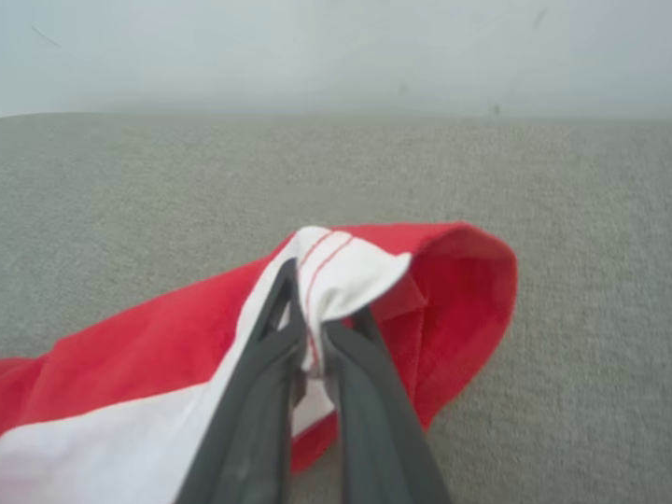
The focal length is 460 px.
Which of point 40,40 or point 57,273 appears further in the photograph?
point 40,40

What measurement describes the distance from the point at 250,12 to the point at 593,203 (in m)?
0.304

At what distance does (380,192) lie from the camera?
0.821ft

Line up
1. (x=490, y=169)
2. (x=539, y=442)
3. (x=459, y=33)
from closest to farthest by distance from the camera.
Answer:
1. (x=539, y=442)
2. (x=490, y=169)
3. (x=459, y=33)

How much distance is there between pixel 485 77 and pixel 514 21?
50 millimetres

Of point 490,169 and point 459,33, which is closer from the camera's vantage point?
point 490,169

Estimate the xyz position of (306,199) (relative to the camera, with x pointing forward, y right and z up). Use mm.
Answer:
(251, -16, 29)

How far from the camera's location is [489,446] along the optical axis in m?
0.162

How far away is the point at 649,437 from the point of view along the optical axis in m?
0.160

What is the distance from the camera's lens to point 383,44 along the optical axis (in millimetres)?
372

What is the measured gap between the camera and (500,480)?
0.512ft

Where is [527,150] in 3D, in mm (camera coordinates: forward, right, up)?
(265, 112, 59)

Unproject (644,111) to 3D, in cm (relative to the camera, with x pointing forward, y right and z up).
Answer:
(36.5, 25.1, 11.4)

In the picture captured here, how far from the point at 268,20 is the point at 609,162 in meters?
0.284

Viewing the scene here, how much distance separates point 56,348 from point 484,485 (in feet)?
0.572

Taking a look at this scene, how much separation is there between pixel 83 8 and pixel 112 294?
1.104 feet

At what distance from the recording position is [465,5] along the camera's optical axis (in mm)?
333

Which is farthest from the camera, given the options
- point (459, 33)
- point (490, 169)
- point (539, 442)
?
point (459, 33)

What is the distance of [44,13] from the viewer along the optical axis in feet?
1.368

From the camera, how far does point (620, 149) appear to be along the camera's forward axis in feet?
0.857

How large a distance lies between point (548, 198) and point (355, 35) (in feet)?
0.730

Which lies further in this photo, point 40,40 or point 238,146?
point 40,40

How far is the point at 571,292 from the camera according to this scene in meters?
0.199
